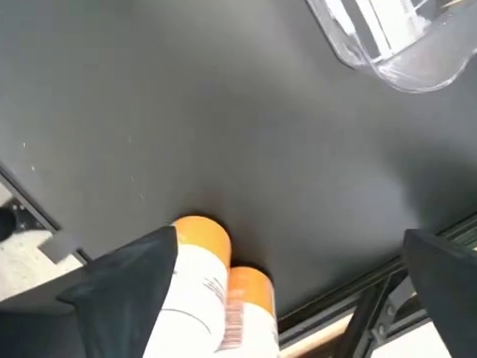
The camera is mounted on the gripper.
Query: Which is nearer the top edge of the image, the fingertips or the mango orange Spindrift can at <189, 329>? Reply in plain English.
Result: The fingertips are closer to the top edge than the mango orange Spindrift can at <189, 329>.
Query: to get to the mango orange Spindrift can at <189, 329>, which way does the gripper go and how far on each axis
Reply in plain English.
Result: Approximately 5.4 centimetres to the left, 10.0 centimetres down and 5.8 centimetres forward.
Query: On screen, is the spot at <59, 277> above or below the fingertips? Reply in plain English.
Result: In the photo, the spot at <59, 277> is below the fingertips.
